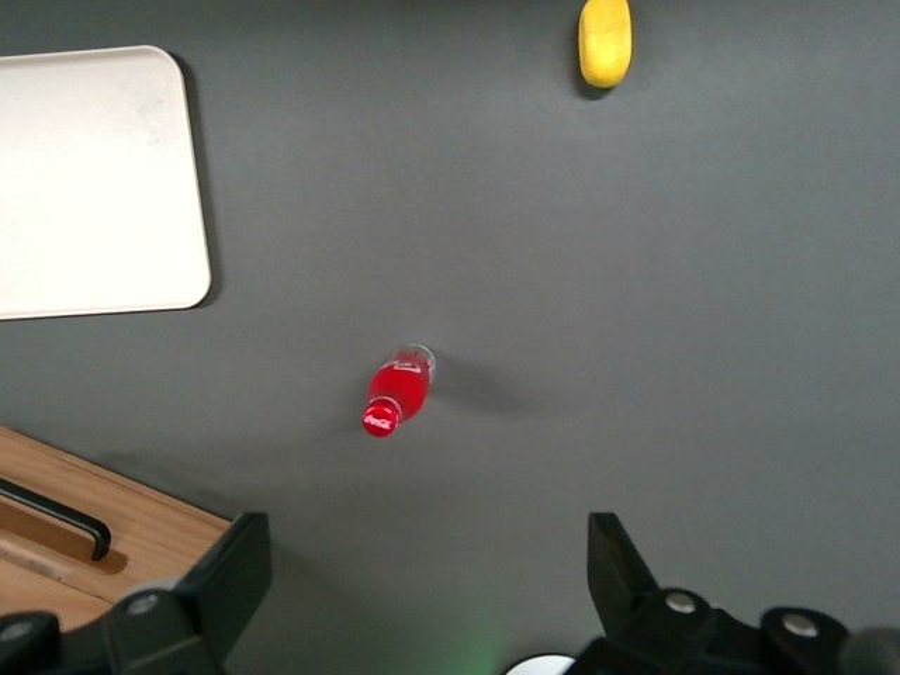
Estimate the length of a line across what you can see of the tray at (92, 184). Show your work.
Real span ~ 27.5 cm
Opposite edges: (91, 50), (107, 314)
Span in pixels = sqrt((107 - 91)**2 + (314 - 50)**2) = 264 px
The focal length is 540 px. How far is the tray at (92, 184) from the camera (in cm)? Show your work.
Distance = focal length * real span / span in pixels = 540 * 27.5 / 264 = 56.2 cm
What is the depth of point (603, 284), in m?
0.581
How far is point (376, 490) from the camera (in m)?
0.628
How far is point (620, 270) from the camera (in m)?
0.578
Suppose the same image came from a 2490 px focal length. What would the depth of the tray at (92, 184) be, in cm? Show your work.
Distance = focal length * real span / span in pixels = 2490 * 27.5 / 264 = 259.4 cm
